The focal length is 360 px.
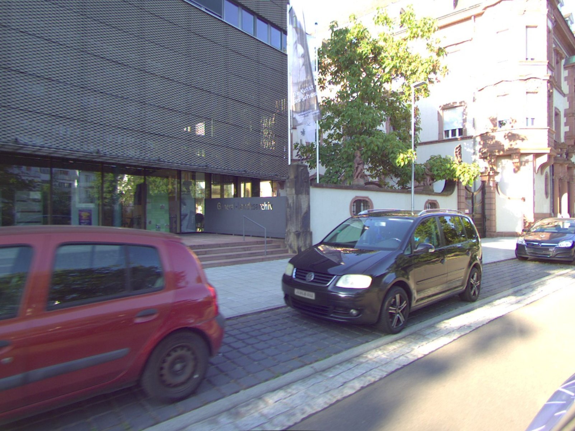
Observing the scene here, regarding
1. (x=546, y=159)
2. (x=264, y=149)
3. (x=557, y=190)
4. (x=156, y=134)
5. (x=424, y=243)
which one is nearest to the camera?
(x=424, y=243)

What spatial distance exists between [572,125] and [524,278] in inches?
1091

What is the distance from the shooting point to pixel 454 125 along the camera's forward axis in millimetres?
26054

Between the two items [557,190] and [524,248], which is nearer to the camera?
[524,248]

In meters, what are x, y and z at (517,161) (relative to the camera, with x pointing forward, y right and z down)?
(23.12, 14.80, -3.37)

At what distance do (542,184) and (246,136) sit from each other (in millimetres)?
20206

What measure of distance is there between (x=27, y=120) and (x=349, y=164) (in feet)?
38.9

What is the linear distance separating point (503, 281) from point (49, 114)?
13275 mm

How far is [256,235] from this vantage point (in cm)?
1397

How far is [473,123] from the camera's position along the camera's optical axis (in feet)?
81.9

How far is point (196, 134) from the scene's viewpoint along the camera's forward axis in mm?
14762

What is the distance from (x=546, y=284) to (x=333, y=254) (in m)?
6.04

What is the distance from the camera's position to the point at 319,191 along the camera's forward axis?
12.9 metres

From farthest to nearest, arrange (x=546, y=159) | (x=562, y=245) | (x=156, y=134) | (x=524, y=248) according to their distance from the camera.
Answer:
(x=546, y=159), (x=156, y=134), (x=524, y=248), (x=562, y=245)

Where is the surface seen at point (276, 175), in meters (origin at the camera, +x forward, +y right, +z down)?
(16.92, -0.55, -1.84)

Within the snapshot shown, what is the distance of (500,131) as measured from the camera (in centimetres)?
2343

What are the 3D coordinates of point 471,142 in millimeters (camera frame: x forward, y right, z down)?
(25116, 12885, -4922)

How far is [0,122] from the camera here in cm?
982

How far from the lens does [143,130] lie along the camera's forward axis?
13217 millimetres

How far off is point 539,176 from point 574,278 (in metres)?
17.9

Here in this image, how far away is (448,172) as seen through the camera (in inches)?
716

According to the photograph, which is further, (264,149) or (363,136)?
(264,149)

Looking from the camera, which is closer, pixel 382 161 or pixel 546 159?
pixel 382 161
